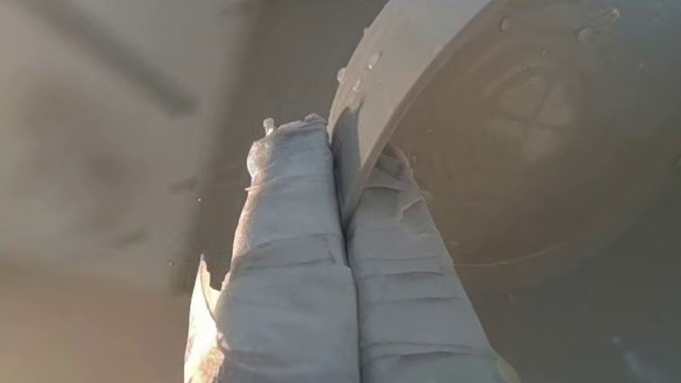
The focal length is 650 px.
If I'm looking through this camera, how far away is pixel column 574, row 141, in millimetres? 182 millimetres
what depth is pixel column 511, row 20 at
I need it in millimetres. 159 millimetres
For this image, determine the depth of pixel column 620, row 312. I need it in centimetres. 19.3 centimetres
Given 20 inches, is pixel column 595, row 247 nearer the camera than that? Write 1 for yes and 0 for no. 1
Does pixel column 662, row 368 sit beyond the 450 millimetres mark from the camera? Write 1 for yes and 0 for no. 0
